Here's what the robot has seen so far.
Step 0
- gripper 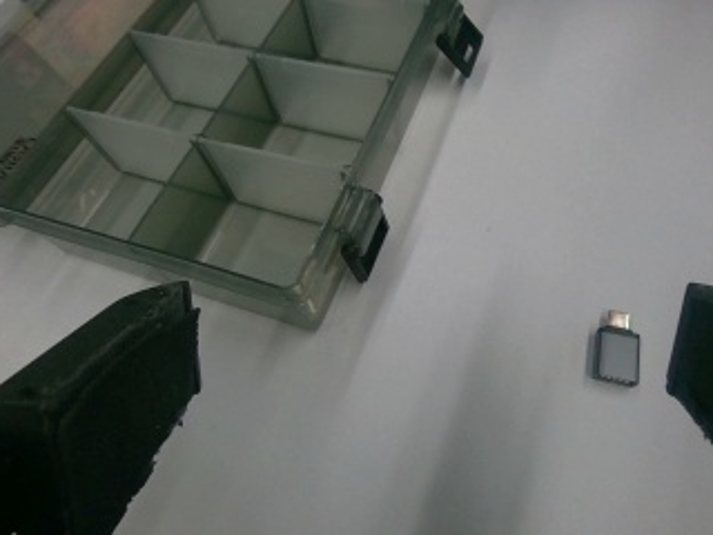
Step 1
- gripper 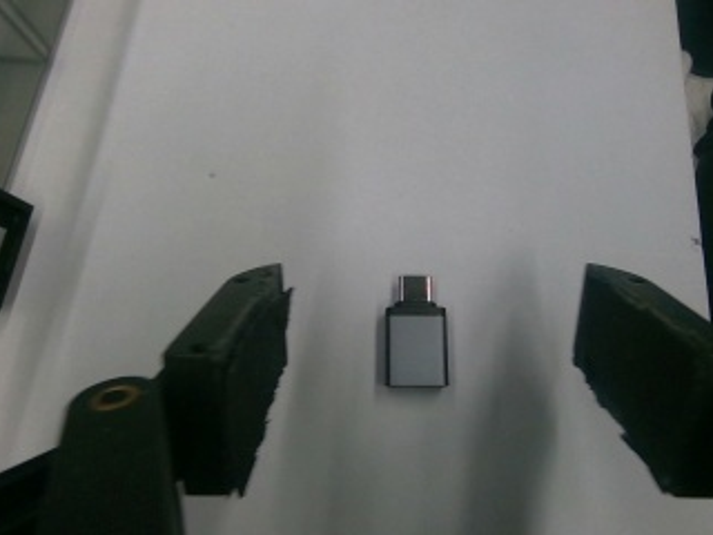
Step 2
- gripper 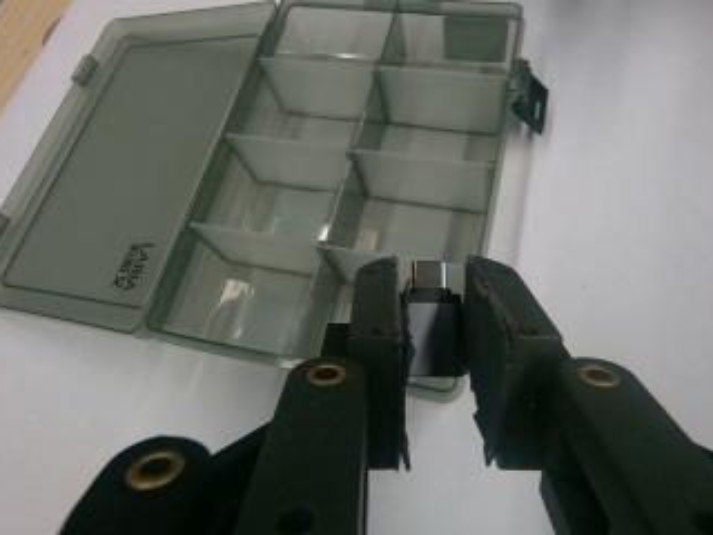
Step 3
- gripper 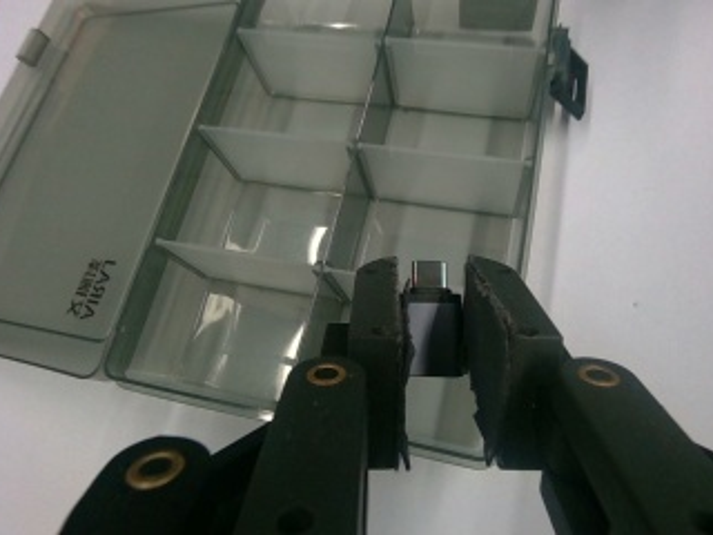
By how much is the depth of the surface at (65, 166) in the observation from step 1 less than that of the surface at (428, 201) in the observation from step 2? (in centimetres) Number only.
10.9
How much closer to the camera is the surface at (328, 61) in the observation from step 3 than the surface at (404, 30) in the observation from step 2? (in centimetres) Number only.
5.4
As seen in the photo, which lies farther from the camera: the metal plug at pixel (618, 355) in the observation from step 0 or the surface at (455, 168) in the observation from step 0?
surface at (455, 168) in the observation from step 0
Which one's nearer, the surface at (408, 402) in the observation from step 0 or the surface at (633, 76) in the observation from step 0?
surface at (408, 402) in the observation from step 0
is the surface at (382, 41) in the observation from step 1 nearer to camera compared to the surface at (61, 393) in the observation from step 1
No
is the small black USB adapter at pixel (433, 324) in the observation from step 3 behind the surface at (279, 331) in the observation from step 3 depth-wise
No
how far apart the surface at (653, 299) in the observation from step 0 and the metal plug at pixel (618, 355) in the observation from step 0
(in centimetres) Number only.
3.2
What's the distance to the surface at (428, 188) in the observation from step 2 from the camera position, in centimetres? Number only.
23.2
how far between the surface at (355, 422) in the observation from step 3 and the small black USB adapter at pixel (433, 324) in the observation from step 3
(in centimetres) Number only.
3.3
